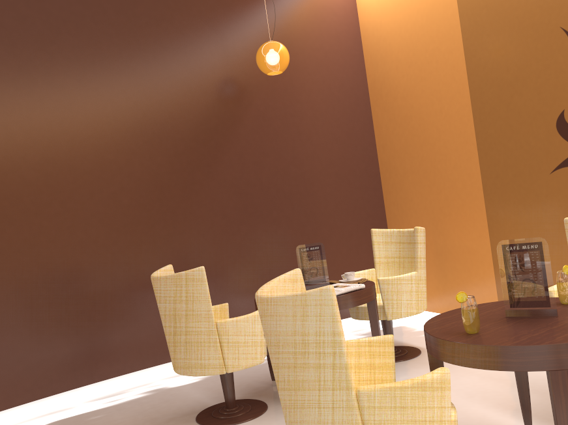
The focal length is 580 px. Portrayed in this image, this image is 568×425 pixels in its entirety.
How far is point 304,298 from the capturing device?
183cm

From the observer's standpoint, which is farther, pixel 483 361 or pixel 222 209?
pixel 222 209

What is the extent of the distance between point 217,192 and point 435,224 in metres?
2.06

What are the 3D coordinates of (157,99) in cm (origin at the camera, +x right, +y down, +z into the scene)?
(-113, -101, 519)

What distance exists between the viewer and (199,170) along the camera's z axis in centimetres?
534

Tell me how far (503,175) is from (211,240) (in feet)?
8.48

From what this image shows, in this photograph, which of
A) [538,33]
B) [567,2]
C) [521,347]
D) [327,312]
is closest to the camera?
[327,312]

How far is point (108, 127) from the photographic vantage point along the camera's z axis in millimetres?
4948

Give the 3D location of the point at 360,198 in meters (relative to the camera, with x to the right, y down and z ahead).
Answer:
(0.81, -0.14, 6.06)

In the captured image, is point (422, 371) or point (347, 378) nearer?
point (347, 378)

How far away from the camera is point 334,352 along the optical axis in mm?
1818

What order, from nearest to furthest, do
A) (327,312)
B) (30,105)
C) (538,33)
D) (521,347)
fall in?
(327,312)
(521,347)
(538,33)
(30,105)

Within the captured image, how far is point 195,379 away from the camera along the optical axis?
4777 millimetres

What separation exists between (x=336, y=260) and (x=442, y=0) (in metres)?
2.62

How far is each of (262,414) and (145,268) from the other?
1893 millimetres

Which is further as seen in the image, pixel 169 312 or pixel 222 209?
pixel 222 209

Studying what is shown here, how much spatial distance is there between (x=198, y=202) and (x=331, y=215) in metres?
1.41

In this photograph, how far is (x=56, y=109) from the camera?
472 centimetres

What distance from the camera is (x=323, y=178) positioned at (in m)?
5.90

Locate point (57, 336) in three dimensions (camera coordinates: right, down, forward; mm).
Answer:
(-1791, 984, 4568)

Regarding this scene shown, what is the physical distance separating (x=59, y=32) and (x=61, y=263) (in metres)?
1.90

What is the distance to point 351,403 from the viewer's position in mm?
1827

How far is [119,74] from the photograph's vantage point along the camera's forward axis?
5033 mm
